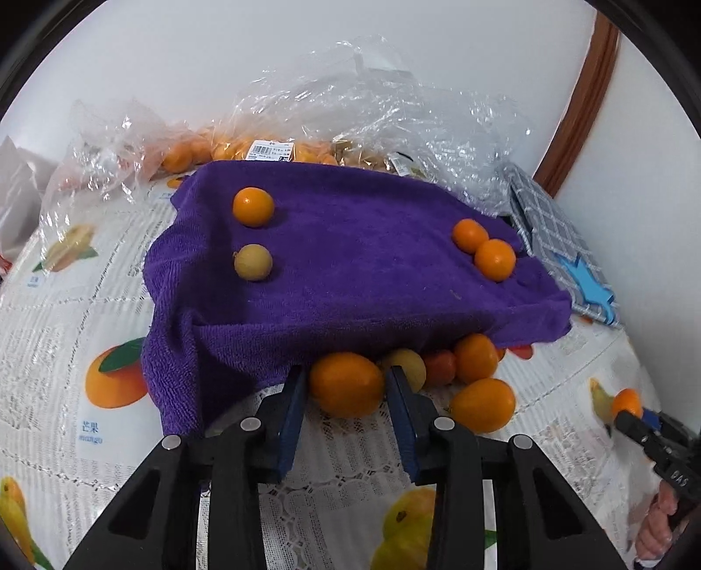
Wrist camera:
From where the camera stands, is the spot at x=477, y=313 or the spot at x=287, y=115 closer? spot at x=477, y=313
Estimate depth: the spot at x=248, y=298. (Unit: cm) 15.7
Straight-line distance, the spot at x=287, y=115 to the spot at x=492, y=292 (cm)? 34.1
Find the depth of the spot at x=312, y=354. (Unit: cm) 11.8
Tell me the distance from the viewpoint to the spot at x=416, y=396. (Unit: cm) 9.4
